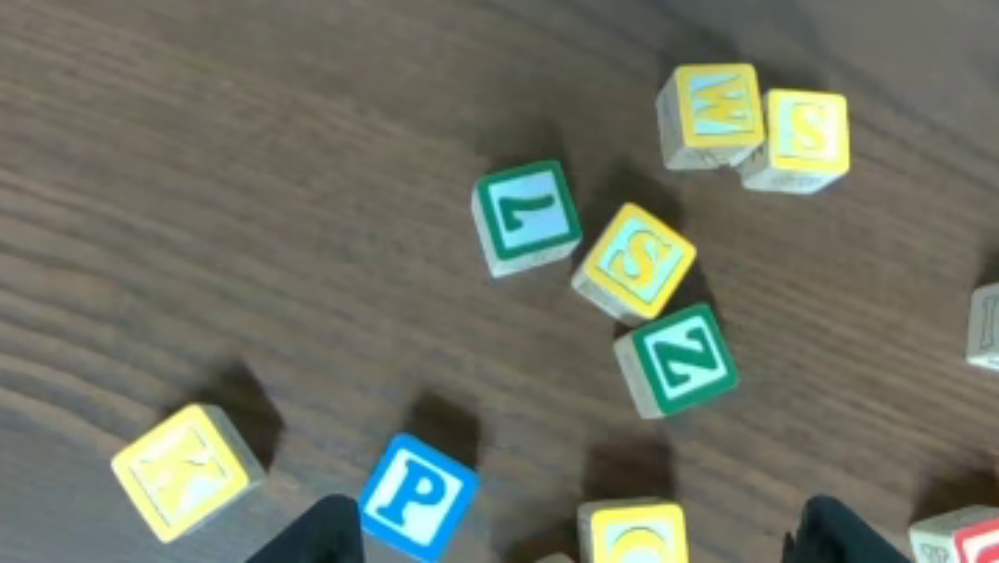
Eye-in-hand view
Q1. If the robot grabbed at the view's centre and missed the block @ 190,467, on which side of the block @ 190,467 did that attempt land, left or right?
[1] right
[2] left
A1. [1] right

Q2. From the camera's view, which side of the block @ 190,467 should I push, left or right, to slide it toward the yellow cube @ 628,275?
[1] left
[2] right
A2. [1] left

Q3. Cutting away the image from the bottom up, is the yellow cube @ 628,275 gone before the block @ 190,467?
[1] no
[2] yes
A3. [1] no

